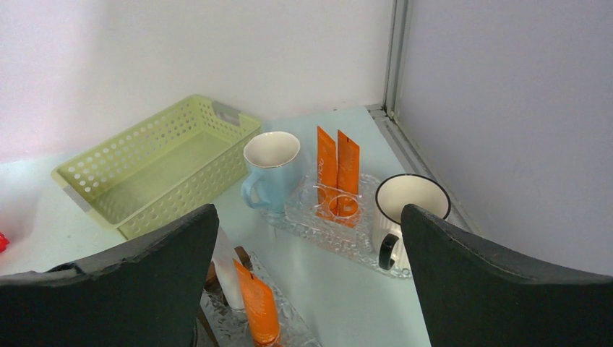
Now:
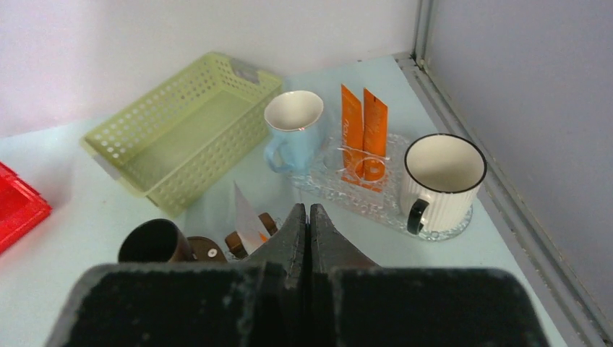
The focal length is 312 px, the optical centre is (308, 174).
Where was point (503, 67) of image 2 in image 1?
[462, 118]
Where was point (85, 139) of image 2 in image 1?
[58, 171]
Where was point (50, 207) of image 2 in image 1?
[7, 241]
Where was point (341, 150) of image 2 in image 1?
[316, 188]
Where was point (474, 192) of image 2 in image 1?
hidden
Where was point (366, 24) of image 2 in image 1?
[341, 78]
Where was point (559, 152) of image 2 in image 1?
[514, 194]
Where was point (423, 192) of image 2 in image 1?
[394, 227]
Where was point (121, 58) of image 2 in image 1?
[105, 95]
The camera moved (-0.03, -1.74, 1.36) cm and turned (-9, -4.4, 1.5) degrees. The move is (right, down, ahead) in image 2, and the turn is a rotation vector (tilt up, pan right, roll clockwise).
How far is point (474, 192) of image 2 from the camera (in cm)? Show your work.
Match in image 1: hidden, so can't triangulate
Depth ≈ 33.2 cm
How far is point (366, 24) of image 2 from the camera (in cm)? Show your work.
Match in image 1: (341, 78)
Lens distortion: small
With the camera's turn undone = (341, 78) rotated by (9, 4.4, -1.5) degrees = (365, 18)
Disparity in y = 18 − 24 = -6 px, too small to triangulate
Depth ≈ 63.4 cm
